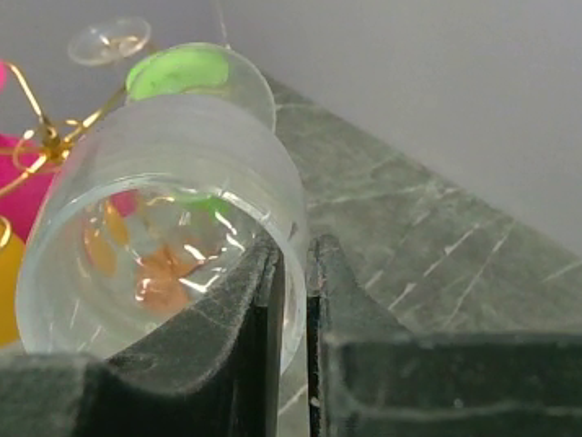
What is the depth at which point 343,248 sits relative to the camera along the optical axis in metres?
0.782

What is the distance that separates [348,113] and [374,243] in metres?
0.238

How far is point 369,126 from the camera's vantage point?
2.981 ft

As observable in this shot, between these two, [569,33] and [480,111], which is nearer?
[569,33]

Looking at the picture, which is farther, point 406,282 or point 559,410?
point 406,282

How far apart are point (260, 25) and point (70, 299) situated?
2.851 ft

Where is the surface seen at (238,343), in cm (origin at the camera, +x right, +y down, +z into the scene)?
(-0.6, 1.5, 8.2)

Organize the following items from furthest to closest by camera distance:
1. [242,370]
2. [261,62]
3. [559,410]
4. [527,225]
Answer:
1. [261,62]
2. [527,225]
3. [242,370]
4. [559,410]

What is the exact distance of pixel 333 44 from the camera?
2.813 ft

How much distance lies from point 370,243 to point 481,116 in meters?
0.200

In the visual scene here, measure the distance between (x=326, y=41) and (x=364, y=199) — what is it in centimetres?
22.6

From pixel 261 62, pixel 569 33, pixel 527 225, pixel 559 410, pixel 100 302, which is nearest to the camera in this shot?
pixel 559 410

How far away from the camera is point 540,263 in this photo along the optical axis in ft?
2.398

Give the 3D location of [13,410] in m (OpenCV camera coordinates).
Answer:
(-0.014, 0.010, 0.034)

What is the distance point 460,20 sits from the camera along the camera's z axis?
2.171 ft

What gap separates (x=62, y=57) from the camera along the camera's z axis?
0.889 metres

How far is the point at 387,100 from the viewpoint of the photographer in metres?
0.838

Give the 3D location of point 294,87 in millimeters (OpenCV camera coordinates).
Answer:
(6, -208, 1002)

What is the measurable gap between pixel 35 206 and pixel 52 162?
107 millimetres

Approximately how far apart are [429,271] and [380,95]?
251mm

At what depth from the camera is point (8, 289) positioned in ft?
1.654

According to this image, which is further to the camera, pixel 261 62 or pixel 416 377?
pixel 261 62

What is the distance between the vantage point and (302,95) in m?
0.990
